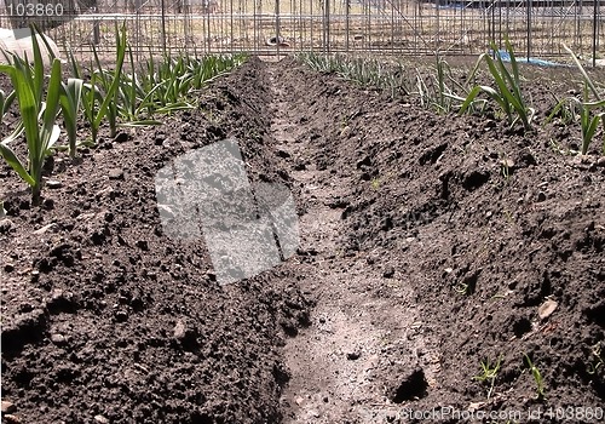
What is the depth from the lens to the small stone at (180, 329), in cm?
234.6
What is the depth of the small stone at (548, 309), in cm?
226.3
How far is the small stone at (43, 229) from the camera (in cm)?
253.4
